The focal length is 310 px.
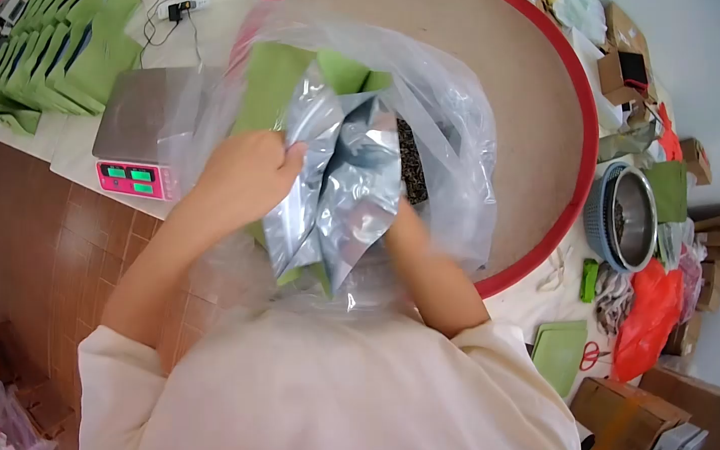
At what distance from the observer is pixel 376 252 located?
39.3 cm

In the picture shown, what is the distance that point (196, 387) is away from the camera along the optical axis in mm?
191

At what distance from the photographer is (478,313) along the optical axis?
12.56 inches

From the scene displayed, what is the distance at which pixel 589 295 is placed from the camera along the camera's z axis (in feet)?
2.34

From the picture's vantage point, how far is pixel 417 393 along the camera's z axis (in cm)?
20.2

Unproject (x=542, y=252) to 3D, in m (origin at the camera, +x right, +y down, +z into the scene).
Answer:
(0.418, 0.059, 0.616)

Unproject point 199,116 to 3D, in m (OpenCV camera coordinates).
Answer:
(-0.203, -0.142, 0.344)

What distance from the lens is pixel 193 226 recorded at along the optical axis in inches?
8.18

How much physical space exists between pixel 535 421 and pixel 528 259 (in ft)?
1.71

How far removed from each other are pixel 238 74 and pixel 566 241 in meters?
0.85

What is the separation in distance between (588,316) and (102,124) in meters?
1.38

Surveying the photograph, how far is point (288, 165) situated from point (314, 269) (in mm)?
99

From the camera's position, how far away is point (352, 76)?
0.23 metres

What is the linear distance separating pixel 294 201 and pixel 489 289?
0.50 metres

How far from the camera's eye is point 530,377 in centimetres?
21.7

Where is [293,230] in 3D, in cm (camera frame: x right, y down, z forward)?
(-6.2, 0.5, 28.7)

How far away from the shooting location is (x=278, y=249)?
27.1 cm
